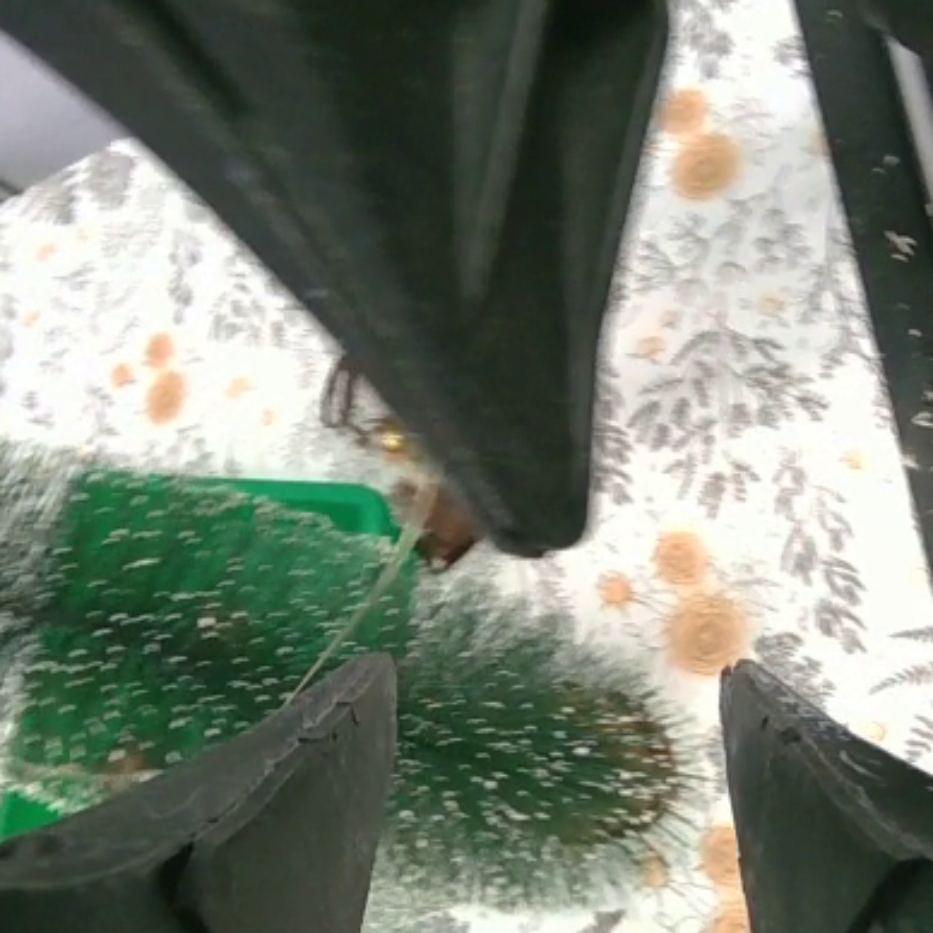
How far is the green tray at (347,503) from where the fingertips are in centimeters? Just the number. 37.2
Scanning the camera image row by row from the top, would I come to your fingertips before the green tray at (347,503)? no
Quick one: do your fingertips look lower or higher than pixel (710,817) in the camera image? higher
